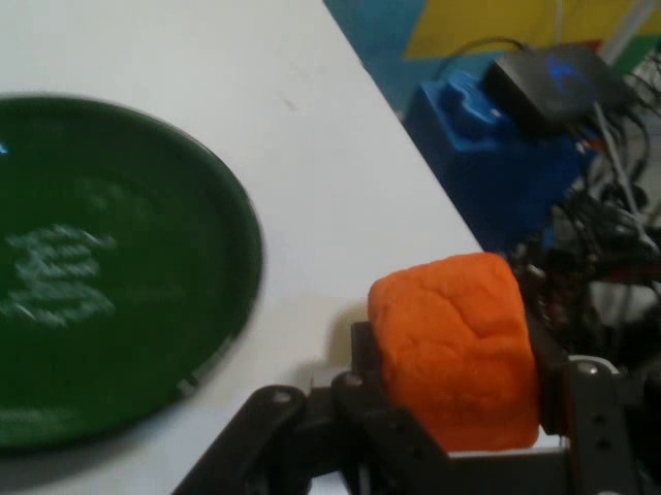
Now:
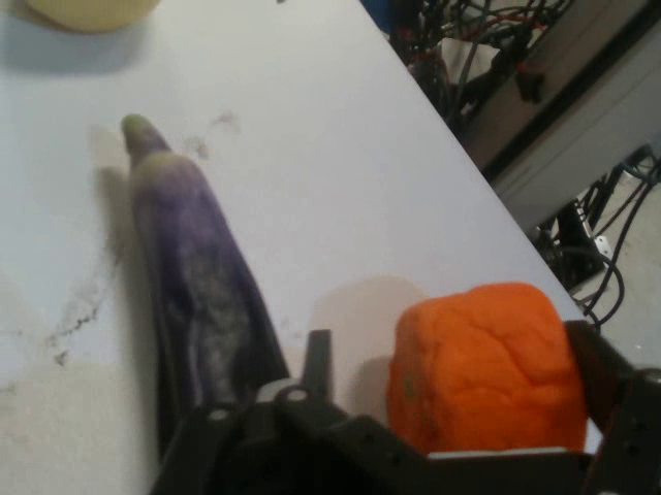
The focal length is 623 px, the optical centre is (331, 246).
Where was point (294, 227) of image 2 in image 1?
out of view
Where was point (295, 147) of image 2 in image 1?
out of view
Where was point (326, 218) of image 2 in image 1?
out of view
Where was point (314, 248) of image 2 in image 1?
out of view
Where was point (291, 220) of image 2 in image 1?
out of view
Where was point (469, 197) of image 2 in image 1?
out of view
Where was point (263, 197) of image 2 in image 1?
out of view
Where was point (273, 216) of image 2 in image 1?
out of view
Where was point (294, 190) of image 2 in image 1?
out of view
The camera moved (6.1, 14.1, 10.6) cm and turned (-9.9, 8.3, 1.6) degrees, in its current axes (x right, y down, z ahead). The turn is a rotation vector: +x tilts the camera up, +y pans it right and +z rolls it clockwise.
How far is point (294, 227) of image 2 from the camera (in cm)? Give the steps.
Match in image 1: out of view, so can't triangulate
Estimated depth: about 24.8 cm
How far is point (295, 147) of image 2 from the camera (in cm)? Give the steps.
Match in image 1: out of view, so can't triangulate
Estimated depth: about 26.7 cm
